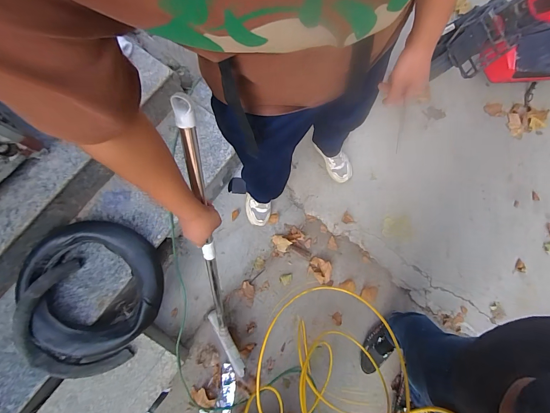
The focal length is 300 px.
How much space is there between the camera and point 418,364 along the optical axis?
76.2cm

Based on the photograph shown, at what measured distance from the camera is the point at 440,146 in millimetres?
1394

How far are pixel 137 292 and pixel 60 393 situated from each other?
39.2 centimetres

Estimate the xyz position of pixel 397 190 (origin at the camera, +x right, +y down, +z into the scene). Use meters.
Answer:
(0.574, -0.074, 1.350)

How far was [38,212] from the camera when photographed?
3.350ft

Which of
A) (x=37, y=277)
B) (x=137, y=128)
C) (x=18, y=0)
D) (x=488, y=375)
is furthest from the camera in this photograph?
(x=37, y=277)

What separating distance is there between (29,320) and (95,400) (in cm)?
34.6

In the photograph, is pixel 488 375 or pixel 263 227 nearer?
pixel 488 375

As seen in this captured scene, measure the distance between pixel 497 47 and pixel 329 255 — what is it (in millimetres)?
1004

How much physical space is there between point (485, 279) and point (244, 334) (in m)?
1.056

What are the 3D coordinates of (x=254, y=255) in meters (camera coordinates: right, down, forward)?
(-0.083, 0.214, 1.350)

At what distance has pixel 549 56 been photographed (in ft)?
3.793

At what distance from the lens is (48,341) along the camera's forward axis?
102.8 centimetres

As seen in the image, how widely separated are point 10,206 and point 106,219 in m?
0.259

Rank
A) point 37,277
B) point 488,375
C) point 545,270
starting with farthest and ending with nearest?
point 545,270 → point 37,277 → point 488,375

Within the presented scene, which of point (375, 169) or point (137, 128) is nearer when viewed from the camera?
point (137, 128)

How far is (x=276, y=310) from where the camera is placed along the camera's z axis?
1.303 m

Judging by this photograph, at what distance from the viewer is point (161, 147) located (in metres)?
0.445

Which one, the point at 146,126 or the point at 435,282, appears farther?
the point at 435,282

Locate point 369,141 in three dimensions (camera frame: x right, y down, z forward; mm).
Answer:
(448, -304, 1368)

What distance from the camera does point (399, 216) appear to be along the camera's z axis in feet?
4.339

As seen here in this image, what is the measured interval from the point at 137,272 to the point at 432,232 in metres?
1.196

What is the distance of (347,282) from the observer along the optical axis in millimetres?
1305
